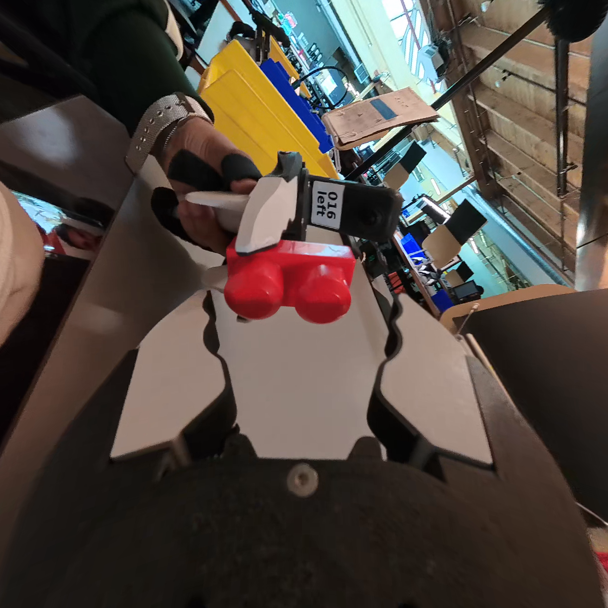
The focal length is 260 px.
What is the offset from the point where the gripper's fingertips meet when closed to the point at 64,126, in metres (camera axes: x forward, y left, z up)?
(0.294, 0.412, 0.299)

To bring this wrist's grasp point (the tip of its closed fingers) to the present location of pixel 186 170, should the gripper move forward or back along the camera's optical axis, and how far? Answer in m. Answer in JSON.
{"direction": "forward", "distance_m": 0.032}

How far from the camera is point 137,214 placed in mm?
234

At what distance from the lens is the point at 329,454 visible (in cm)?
26.5

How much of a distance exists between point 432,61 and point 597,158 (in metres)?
3.80

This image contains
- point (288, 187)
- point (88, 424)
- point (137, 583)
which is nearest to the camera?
point (137, 583)

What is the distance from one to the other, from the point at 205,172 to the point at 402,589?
21.5 centimetres

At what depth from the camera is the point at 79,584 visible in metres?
0.04

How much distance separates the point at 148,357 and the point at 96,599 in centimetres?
5.7

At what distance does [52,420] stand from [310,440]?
0.20m

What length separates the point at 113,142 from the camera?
0.33 meters

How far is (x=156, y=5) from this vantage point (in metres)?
0.22

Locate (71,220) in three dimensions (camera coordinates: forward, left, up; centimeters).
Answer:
(22.0, 20.1, 7.2)

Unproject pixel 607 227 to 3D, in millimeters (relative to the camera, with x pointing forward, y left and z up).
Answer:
(3222, -3834, 966)

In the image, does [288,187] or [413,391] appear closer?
[413,391]

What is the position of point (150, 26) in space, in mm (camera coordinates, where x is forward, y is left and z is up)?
(222, 134, 242)

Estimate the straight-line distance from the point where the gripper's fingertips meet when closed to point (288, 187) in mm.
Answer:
63

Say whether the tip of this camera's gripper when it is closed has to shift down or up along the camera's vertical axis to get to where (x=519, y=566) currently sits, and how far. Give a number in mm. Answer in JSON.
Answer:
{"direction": "down", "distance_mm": 49}

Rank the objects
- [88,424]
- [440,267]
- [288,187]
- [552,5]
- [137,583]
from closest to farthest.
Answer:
[137,583], [88,424], [288,187], [552,5], [440,267]

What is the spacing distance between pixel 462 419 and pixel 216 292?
236 millimetres

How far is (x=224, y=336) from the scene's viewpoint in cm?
23.8

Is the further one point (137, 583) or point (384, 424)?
point (384, 424)

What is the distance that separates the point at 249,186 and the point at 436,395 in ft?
0.54

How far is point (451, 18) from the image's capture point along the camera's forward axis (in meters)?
4.38

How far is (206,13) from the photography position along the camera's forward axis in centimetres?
147.0

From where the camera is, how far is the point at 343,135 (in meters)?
1.13

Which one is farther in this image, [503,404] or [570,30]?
[570,30]
